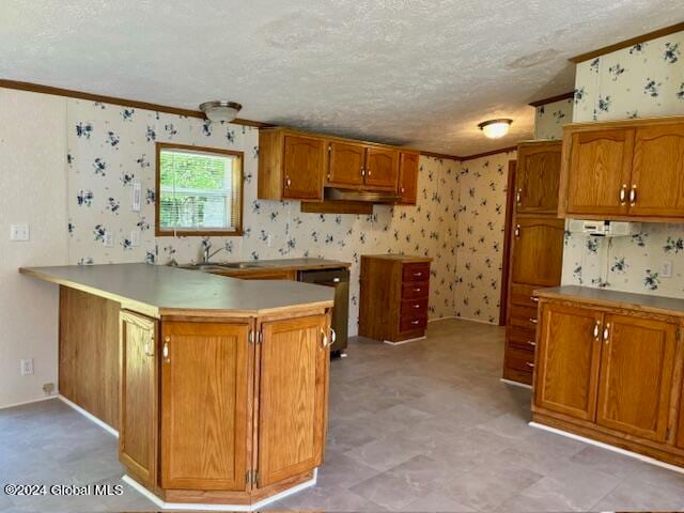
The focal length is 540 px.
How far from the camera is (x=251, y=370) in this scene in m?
2.46

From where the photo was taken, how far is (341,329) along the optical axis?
210 inches

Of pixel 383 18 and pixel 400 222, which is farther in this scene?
pixel 400 222

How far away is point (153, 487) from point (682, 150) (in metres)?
3.49

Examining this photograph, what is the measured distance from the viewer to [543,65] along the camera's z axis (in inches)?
161

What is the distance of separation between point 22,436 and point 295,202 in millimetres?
3073

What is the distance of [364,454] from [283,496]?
651 mm

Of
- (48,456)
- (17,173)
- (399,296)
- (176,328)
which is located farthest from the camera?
(399,296)

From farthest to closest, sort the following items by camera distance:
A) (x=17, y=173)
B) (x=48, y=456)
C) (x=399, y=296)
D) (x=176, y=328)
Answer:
(x=399, y=296), (x=17, y=173), (x=48, y=456), (x=176, y=328)

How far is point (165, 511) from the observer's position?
97.0 inches

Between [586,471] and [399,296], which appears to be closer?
[586,471]

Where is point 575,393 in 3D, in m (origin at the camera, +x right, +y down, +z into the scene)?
(1.51, 0.89, 3.52)

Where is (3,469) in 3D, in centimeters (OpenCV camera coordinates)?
(-174, 110, 280)

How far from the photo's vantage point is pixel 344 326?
17.6 feet

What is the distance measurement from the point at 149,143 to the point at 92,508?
108 inches

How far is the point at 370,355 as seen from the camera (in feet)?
17.6

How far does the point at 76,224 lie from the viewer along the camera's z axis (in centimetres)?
392

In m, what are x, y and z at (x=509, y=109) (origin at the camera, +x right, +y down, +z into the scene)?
(1.63, -1.43, 5.29)

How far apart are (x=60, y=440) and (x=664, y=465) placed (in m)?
3.50

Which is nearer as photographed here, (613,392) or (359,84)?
(613,392)

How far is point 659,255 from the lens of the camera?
3684mm

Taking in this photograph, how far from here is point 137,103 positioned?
4129 millimetres

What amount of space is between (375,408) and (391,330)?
6.60 feet
